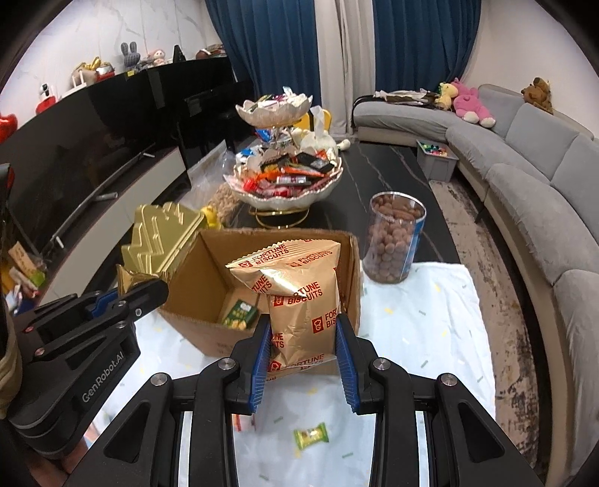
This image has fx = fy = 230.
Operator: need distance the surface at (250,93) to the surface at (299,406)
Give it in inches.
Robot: 109.0
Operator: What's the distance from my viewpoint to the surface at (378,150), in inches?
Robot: 35.5
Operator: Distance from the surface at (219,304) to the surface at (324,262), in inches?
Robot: 12.9
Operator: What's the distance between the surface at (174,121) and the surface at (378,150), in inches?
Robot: 57.4
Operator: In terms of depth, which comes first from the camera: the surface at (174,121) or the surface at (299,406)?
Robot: surface at (299,406)
